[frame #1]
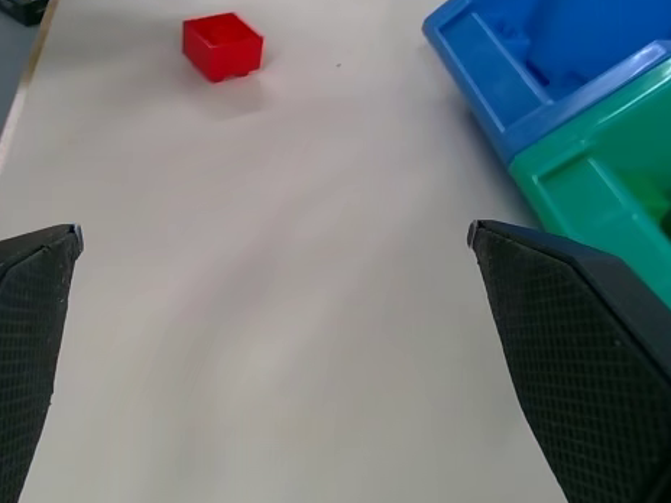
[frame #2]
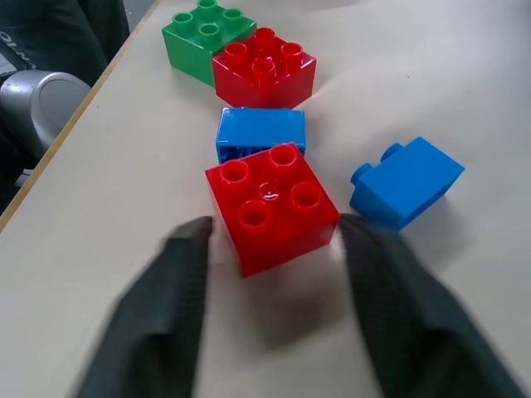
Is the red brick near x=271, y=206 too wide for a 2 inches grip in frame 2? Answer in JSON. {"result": false}
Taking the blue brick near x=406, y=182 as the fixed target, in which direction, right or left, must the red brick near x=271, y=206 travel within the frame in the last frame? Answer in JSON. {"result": "right"}
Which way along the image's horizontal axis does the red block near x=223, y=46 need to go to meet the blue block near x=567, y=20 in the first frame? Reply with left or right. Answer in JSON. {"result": "right"}
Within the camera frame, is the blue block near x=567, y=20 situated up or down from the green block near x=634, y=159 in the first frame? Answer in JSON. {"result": "up"}
